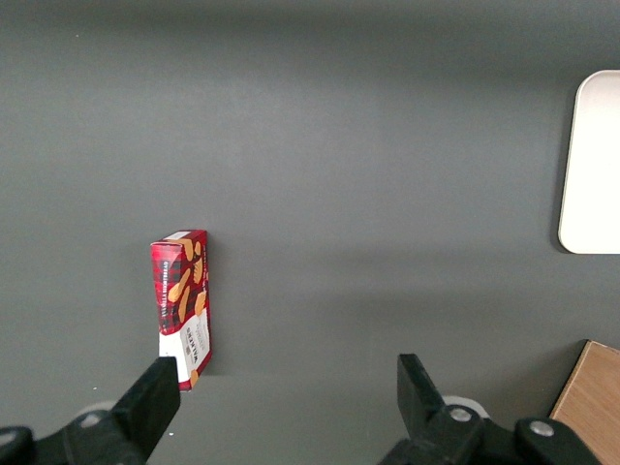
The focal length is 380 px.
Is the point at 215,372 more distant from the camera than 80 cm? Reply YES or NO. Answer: NO
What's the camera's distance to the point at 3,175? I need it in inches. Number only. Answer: 18.3
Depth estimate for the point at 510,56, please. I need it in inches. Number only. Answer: 20.2
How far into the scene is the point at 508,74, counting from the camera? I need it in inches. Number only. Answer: 20.4
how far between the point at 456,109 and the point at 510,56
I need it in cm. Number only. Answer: 10.0
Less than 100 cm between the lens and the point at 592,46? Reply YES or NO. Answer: YES
